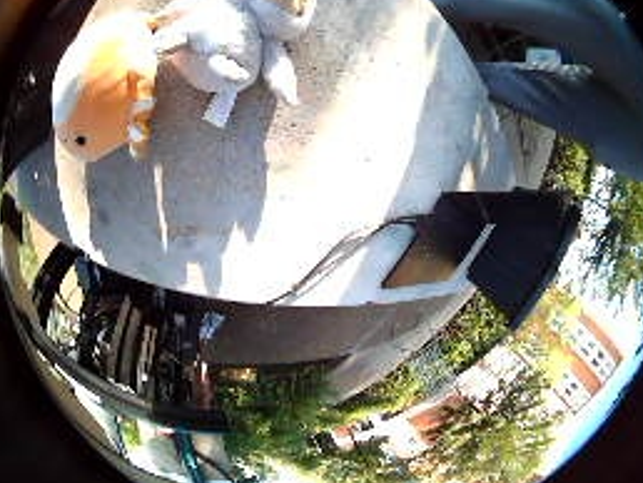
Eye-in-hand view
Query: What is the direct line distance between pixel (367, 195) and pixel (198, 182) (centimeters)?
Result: 22.1 centimeters
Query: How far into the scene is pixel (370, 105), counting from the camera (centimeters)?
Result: 18.3 centimeters
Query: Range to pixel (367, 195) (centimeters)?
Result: 26.2 centimeters
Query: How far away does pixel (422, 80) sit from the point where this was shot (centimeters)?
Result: 17.9 centimeters
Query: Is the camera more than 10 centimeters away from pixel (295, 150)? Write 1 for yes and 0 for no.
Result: 1
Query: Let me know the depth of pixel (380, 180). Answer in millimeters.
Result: 253 millimeters
